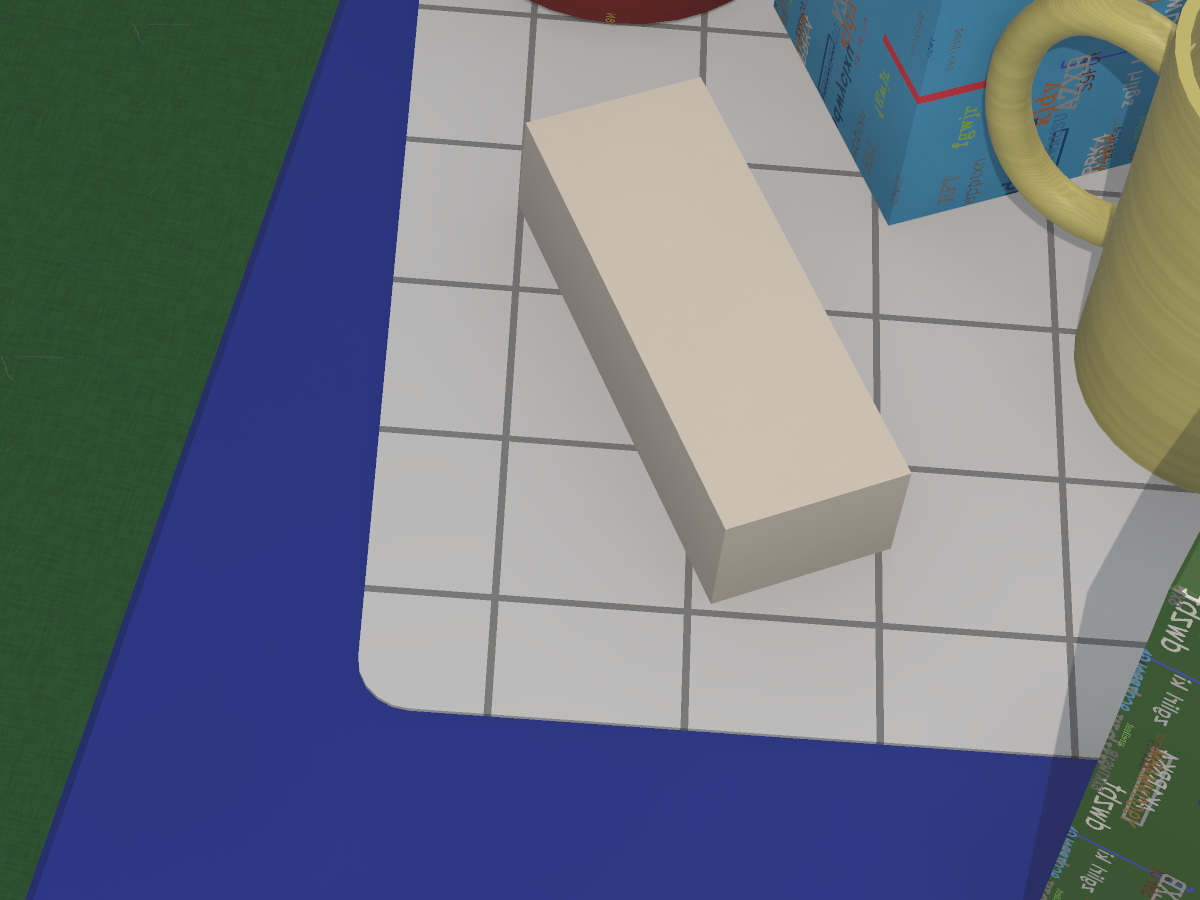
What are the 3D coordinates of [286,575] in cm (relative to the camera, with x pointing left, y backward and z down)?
(6.5, -68.6, 2.6)

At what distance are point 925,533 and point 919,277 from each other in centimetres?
6.8

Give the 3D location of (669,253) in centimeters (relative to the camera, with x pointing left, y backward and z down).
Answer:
(-1.5, -70.3, -4.2)

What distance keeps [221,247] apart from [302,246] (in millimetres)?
963

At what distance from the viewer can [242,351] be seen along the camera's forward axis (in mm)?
717

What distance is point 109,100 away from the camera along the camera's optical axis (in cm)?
173.5

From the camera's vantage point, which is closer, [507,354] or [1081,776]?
[1081,776]

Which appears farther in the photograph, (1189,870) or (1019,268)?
(1019,268)

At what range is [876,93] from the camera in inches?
28.87

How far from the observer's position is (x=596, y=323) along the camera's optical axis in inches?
28.00

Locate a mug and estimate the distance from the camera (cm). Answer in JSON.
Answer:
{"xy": [1136, 235], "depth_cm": 67.9}

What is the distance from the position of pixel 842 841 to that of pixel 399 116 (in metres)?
0.204

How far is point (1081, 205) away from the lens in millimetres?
719

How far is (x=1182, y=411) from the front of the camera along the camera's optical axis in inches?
27.36

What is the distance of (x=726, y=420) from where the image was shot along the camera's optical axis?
68.0 centimetres

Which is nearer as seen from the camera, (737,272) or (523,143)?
(737,272)

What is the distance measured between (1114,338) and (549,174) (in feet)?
0.411

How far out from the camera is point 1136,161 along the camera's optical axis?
2.227 feet
